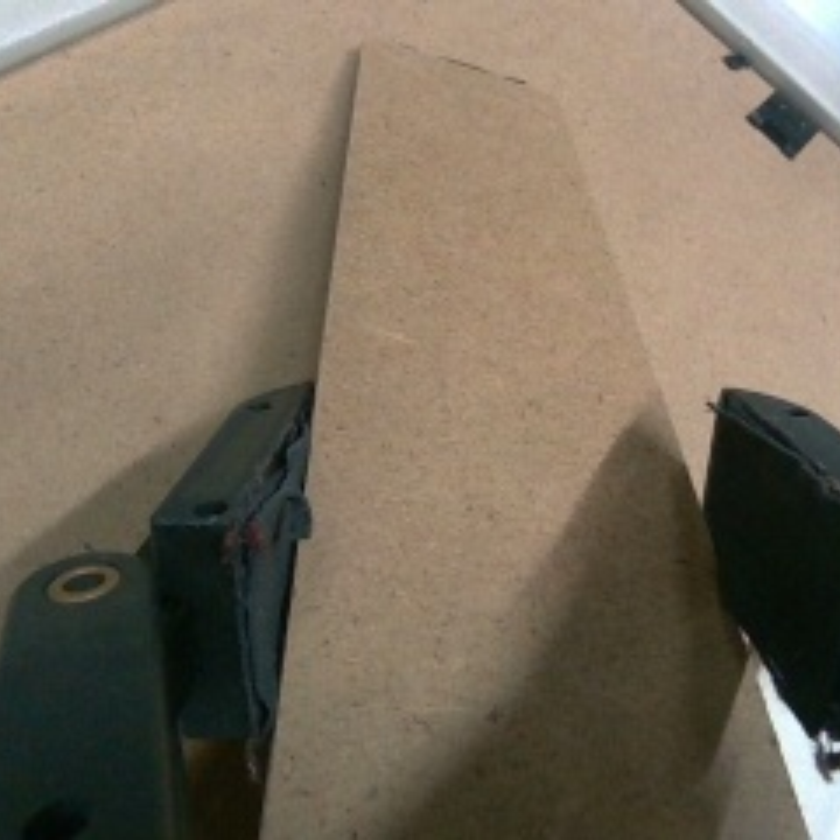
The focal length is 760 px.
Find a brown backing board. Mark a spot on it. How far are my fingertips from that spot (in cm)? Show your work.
Where the fingertips would meet: pixel (517, 463), depth ~ 11.2 cm
Brown backing board: pixel (512, 677), depth ~ 7.3 cm
Forward = object depth - fingertip depth = 7.3 - 11.2 = -3.9 cm
Right of the fingertips ~ -0.4 cm
Down from the fingertips ~ 1.8 cm
Straight-line distance = sqrt(forward**2 + right**2 + down**2) = sqrt((-3.9)**2 + (-0.4)**2 + 1.8**2) = 4.3 cm
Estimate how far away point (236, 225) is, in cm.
12.7
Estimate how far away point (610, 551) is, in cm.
8.3
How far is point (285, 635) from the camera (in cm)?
7.5
